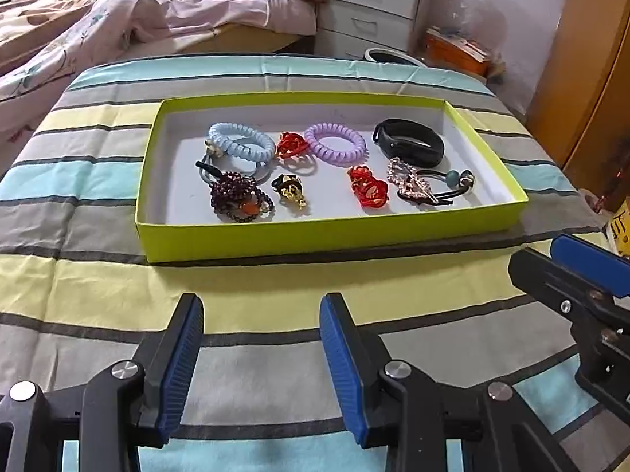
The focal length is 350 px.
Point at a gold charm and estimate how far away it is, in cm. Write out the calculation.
Pixel: (290, 189)
Edges: (280, 175), (302, 209)
Apparent size = sqrt((302 - 280)**2 + (209 - 175)**2) = 40 px
Actual size ~ 2.8 cm
Distance from the camera = focal length * actual size / apparent size = 350 * 2.8 / 40 = 24.5 cm
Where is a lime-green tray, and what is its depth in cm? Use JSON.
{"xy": [315, 238], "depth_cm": 20.6}
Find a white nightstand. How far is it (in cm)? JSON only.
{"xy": [375, 6], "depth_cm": 110.0}
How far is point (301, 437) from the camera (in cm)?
14.3
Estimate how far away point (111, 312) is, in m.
0.183
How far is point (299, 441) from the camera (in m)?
0.142
